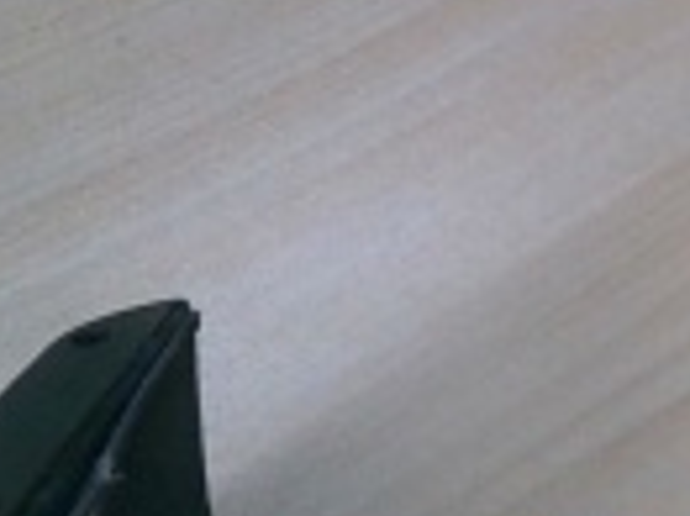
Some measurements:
Which lies at a shorter distance from the camera: pixel [539, 360] or pixel [171, 408]?
pixel [171, 408]

Which lies at a shorter distance from the camera: pixel [107, 2] or pixel [371, 476]?
pixel [371, 476]

What's the camera depth reading for pixel [181, 7], in centimetres? Leave out the unit.
15.8

